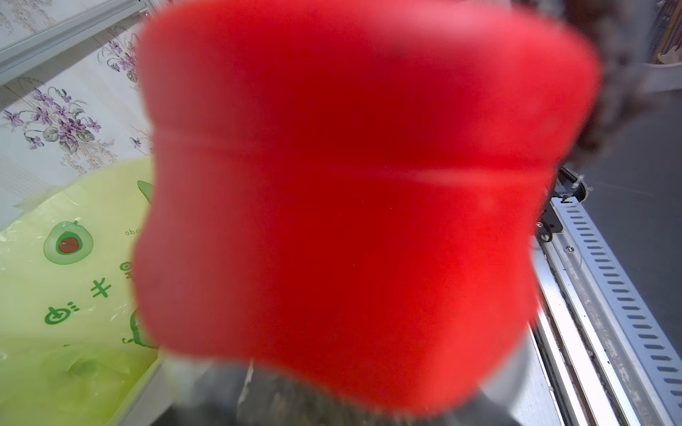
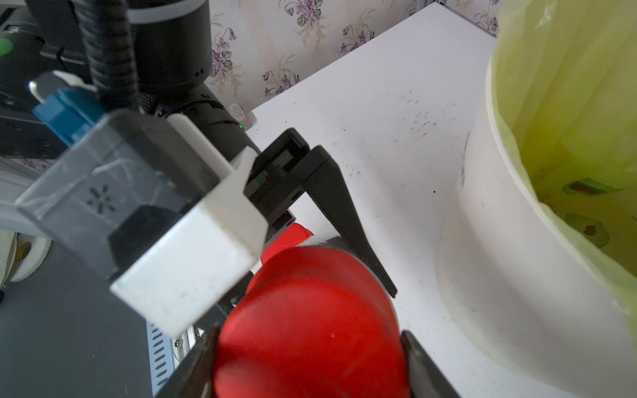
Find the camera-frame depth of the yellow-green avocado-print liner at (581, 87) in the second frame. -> 23.0 cm
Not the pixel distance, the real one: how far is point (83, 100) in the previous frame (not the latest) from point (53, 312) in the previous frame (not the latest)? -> 42.5 cm
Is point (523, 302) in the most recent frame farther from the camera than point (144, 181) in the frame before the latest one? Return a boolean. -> False
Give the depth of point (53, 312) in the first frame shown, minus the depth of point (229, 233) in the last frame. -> 17.9 cm
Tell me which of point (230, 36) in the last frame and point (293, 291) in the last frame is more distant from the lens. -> Point (230, 36) in the last frame
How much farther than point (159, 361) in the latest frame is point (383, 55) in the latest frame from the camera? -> 19.5 cm
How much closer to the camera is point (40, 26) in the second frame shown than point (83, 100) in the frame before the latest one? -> 35.1 cm
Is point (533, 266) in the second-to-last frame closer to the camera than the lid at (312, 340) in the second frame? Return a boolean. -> False
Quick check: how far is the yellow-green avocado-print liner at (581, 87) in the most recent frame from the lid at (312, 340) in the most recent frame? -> 30.4 cm
